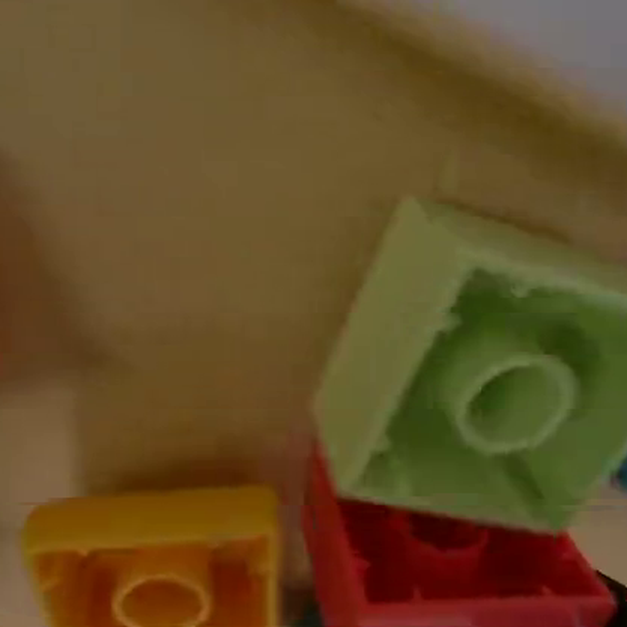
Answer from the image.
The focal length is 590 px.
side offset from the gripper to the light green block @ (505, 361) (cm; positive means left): -3
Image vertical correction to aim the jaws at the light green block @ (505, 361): up
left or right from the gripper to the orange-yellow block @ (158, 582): left
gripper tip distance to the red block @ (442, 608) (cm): 4
